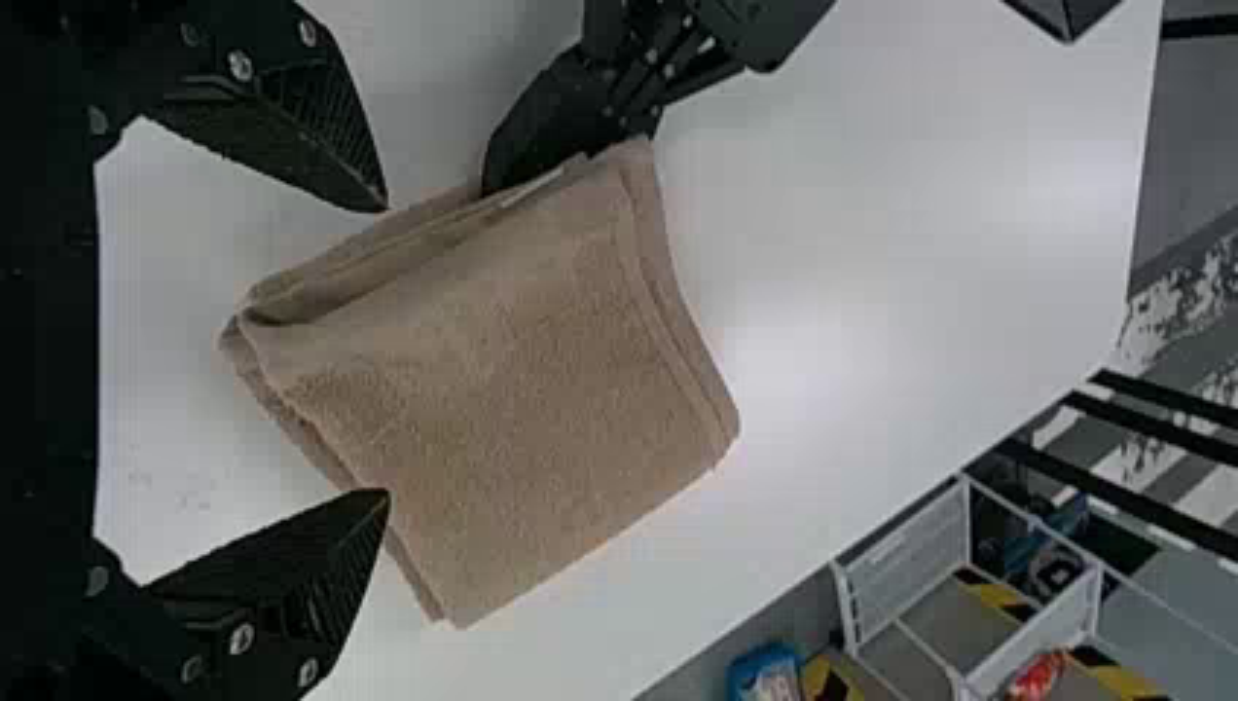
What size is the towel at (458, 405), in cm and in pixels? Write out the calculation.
Real span ≈ 18.6 cm
Opposite edges: (327, 472), (679, 295)
Span in the image = √((679 − 327)² + (472 − 295)²) = 394 px
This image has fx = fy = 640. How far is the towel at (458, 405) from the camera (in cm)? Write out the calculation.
Distance from the camera = focal length × real span ÷ span in the image = 640 × 18.6 ÷ 394 = 30.2 cm
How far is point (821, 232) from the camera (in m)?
0.40
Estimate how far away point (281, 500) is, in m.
0.30
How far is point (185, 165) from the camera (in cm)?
24.0
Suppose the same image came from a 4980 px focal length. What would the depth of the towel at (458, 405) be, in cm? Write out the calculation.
Distance from the camera = focal length × real span ÷ span in the image = 4980 × 18.6 ÷ 394 = 235.1 cm
